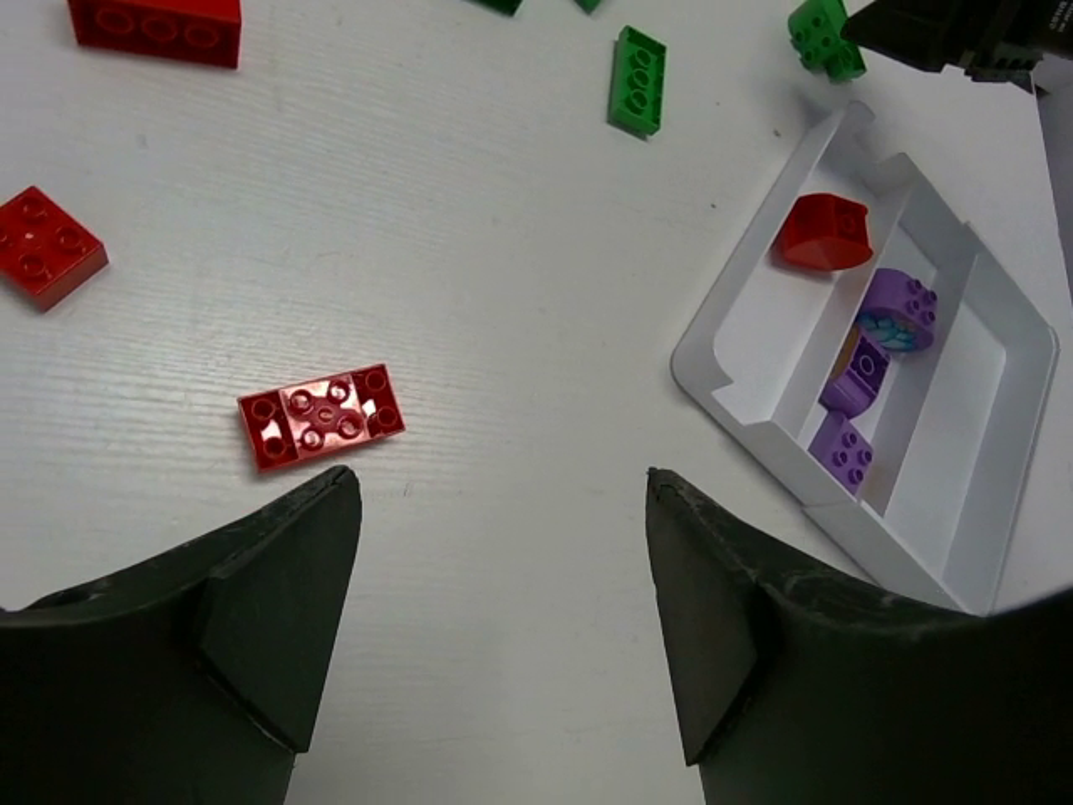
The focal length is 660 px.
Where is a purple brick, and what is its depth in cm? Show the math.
Location: (840, 448)
Endpoints: (821, 428), (866, 473)
Size in pixels = √((866 - 821)² + (473 - 428)²) = 64 px
Actual size ≈ 3.9 cm
Depth = focal length × actual size / size in pixels = 660 × 3.9 / 64 = 40.2 cm
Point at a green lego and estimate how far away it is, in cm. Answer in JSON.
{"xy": [639, 54], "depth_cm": 41.5}
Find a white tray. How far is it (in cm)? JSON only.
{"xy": [951, 423], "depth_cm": 49.6}
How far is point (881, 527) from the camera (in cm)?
38.3
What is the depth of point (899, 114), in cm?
55.3
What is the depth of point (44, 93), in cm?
26.9
